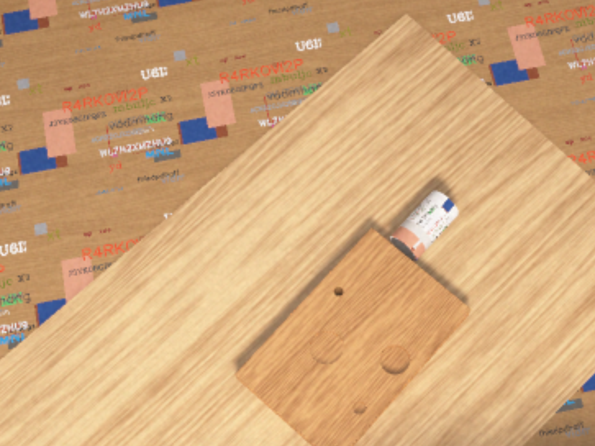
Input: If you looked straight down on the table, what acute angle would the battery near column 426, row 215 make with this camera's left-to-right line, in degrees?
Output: around 48°
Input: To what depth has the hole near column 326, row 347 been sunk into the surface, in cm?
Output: around 0.3 cm
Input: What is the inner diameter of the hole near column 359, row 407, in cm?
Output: around 1.2 cm
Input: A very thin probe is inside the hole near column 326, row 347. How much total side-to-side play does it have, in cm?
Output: around 3.1 cm
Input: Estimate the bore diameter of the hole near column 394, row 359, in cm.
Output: around 2.7 cm
